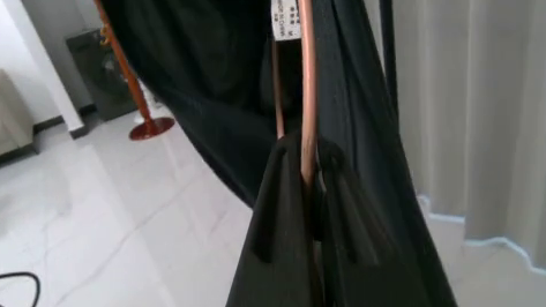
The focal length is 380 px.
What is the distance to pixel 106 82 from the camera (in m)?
3.464

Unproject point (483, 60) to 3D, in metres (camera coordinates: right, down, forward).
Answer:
(0.632, -0.280, 1.119)

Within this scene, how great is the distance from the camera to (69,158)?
9.904 feet

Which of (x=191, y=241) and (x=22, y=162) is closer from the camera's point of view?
(x=191, y=241)

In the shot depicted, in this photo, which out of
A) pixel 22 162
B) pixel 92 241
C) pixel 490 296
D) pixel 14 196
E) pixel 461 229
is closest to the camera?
pixel 490 296

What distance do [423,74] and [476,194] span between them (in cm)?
47.3

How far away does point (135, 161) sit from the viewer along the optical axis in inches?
104.12

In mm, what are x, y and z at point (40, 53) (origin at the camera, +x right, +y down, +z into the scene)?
(-2045, -880, 3263)

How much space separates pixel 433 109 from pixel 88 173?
234.7 cm

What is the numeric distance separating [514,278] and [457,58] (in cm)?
76.2

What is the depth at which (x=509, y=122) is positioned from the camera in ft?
3.784

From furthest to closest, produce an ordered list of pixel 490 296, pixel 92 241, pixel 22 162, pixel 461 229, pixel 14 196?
pixel 22 162 → pixel 14 196 → pixel 92 241 → pixel 461 229 → pixel 490 296

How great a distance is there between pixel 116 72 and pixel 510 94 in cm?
321.4

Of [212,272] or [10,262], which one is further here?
[10,262]

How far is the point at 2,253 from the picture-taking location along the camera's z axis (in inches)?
81.89

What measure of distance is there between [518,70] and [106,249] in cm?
187.1

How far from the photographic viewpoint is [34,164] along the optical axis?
3.142 metres

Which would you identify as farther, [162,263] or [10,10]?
[10,10]

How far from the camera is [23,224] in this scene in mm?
2305

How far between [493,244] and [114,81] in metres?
3.273

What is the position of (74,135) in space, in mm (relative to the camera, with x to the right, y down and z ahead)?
(-1843, -167, 3444)

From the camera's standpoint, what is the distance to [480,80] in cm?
115.1

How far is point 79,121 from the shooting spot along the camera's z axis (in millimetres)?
3451
